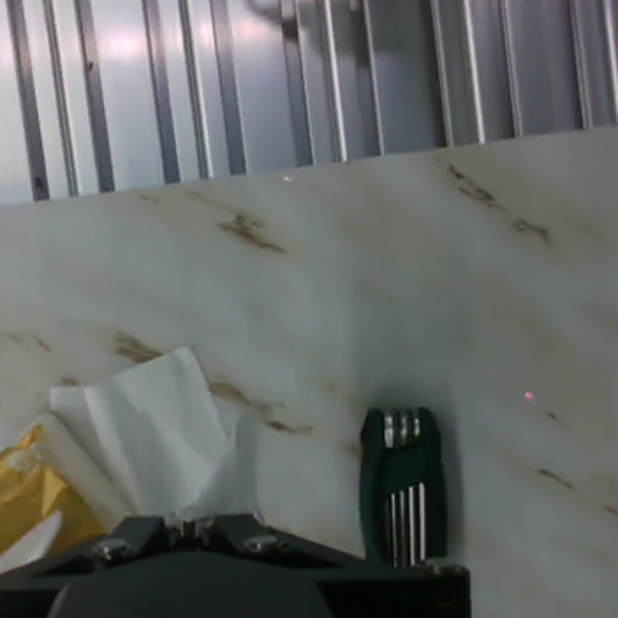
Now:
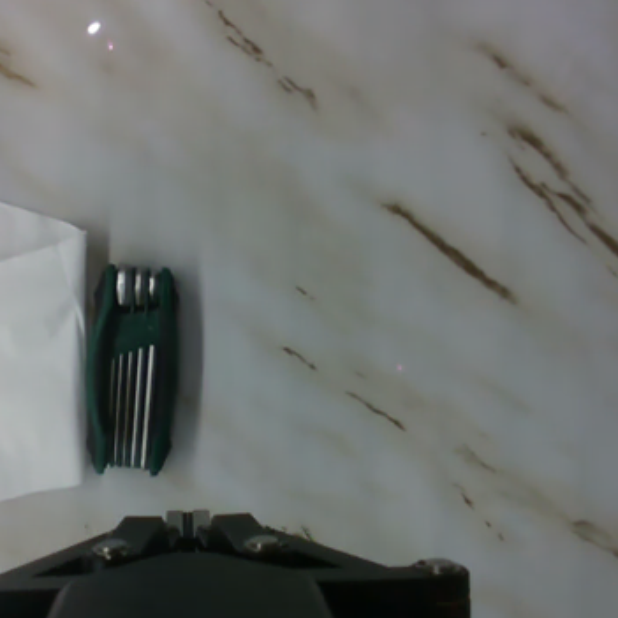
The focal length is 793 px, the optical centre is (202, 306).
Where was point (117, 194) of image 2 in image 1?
[369, 342]
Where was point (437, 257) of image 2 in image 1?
out of view
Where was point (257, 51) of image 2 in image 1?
[489, 198]
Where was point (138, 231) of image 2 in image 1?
[391, 374]
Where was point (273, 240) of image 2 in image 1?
[520, 371]
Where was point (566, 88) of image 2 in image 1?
out of view
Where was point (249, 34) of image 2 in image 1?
[480, 185]
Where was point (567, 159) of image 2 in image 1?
out of view
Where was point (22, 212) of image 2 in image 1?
[283, 367]
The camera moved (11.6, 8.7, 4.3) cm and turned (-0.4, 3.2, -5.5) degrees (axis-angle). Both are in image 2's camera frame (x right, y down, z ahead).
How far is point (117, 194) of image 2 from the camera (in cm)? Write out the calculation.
Match in image 1: (369, 342)
Lens distortion: small
With the camera's turn undone = (369, 342) rotated by (0.4, -3.2, 5.5) degrees = (319, 350)
Shift in x = 319 - 117 = 202 px
Pixels from centre = 319 - 202 = 117 px
Depth = (focal length × move right - pixels from centre × move ahead) / shift = (793 × 11.6 - 117 × 4.3) / 202 = (9198.8 - 503.1) / 202 = 8695.7 / 202 = 43.0 cm
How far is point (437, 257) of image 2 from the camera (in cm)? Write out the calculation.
Match in image 1: out of view, so can't triangulate
Estimated depth ≈ 43.6 cm
